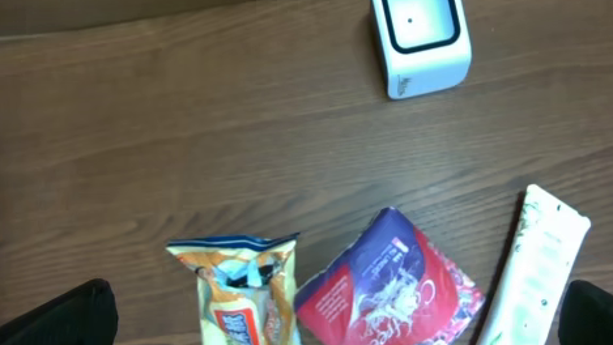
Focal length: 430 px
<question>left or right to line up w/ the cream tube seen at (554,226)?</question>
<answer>Right</answer>
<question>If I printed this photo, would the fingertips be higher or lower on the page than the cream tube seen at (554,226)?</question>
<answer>Lower</answer>
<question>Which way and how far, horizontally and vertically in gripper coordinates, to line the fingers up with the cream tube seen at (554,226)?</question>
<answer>Right: 22.0 cm, then down: 17.5 cm</answer>
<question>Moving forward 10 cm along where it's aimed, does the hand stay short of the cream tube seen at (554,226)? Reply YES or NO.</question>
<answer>YES</answer>
